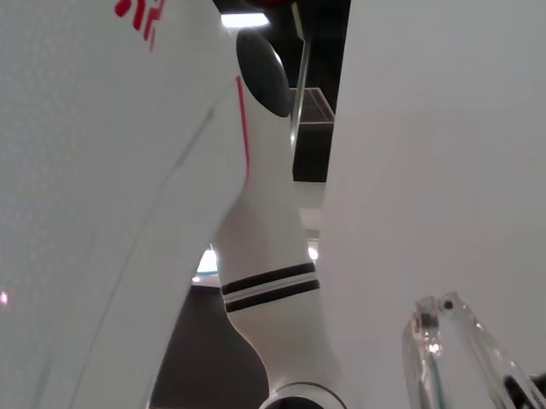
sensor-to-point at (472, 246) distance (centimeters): 67
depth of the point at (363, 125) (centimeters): 72
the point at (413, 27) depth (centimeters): 70
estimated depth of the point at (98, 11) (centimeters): 19
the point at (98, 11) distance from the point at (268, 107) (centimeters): 18
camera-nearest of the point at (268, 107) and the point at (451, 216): point at (268, 107)
